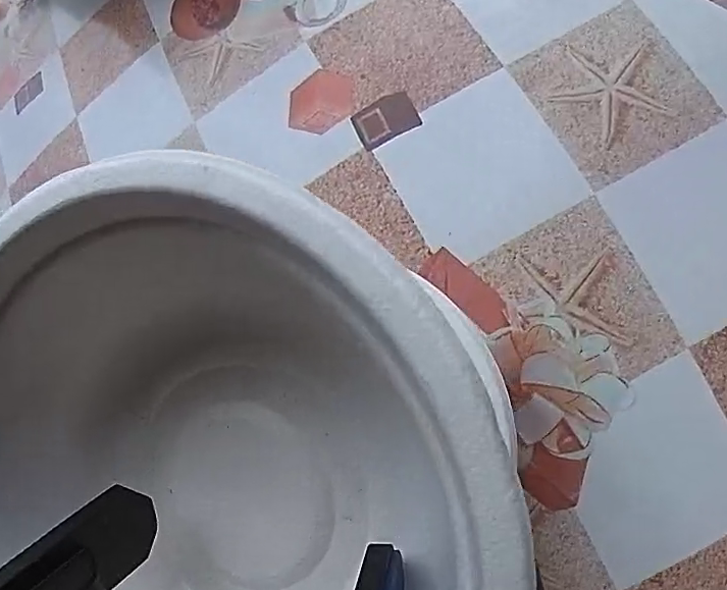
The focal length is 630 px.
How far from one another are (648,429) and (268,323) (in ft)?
0.445

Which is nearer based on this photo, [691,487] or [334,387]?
[334,387]

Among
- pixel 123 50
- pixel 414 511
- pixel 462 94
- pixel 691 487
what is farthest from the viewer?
pixel 123 50

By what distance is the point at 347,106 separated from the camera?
0.250 m

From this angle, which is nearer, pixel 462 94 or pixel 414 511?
pixel 414 511

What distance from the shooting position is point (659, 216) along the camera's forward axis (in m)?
0.200

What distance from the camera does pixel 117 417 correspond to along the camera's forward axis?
0.447ft

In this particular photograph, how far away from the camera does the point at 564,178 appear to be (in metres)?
0.215

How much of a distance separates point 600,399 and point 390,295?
0.144m

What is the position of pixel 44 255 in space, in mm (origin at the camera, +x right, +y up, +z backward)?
(-60, 9, -108)

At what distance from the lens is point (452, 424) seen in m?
0.077

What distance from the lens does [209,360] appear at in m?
0.134

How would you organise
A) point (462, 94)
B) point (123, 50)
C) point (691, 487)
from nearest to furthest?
point (691, 487) → point (462, 94) → point (123, 50)

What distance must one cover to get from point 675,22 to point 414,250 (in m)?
0.136

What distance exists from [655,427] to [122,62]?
30.2cm

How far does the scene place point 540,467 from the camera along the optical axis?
20.1 centimetres

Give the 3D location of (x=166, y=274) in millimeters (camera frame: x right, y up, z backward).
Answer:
(-38, 5, -119)

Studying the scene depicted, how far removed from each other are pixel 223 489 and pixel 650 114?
0.187 meters

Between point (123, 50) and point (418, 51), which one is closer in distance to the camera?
point (418, 51)

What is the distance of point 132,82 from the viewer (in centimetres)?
29.7

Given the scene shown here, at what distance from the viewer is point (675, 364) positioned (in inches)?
7.51

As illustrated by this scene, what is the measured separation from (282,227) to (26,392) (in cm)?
7.9

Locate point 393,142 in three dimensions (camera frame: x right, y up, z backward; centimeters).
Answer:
(1.0, 5.9, -24.0)
